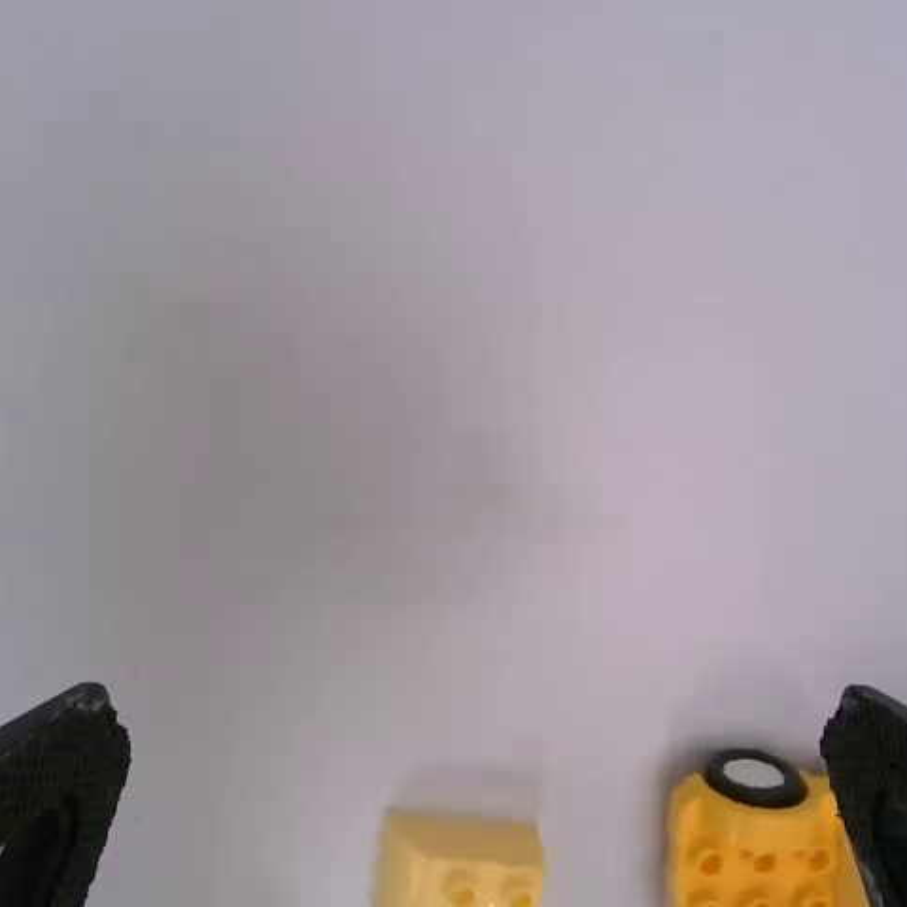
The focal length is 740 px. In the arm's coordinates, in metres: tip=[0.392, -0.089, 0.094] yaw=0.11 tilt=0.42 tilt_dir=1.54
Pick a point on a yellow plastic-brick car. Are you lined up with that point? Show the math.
Yellow plastic-brick car: pixel (756, 830)
Spot straight below the gripper: (445, 561)
Offset right in the picture: about 0.085 m
Offset up in the picture: about -0.073 m
Picture right, in the arm's axes = (cos(yaw), sin(yaw)) = (cos(0.11), sin(0.11)) = (0.994, 0.110)
Picture up, in the arm's axes = (-sin(yaw), cos(yaw)) = (-0.110, 0.994)
Move = offset right * picture right + offset up * picture up = 0.085 * (0.994, 0.110) + (-0.073) * (-0.110, 0.994) = (0.093, -0.063) m
New position = tip + move = (0.392, -0.089) + (0.093, -0.063) = (0.485, -0.152) m
Distance to move = sqrt(0.093^2 + (-0.063)^2) = 0.112 m
Lined up (within 0.02 m)? 0.112 >= 0.02, so no
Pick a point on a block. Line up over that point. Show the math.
Block: pixel (441, 860)
Spot straight below the gripper: (445, 561)
Offset right in the picture: about -0.002 m
Offset up in the picture: about -0.083 m
Picture right, in the arm's axes = (cos(yaw), sin(yaw)) = (cos(0.11), sin(0.11)) = (0.994, 0.110)
Picture up, in the arm's axes = (-sin(yaw), cos(yaw)) = (-0.110, 0.994)
Move = offset right * picture right + offset up * picture up = -0.002 * (0.994, 0.110) + (-0.083) * (-0.110, 0.994) = (0.007, -0.083) m
New position = tip + move = (0.392, -0.089) + (0.007, -0.083) = (0.399, -0.172) m
Distance to move = sqrt(0.007^2 + (-0.083)^2) = 0.083 m
Lined up before moving (within 0.02 m)? 0.083 >= 0.02, so no
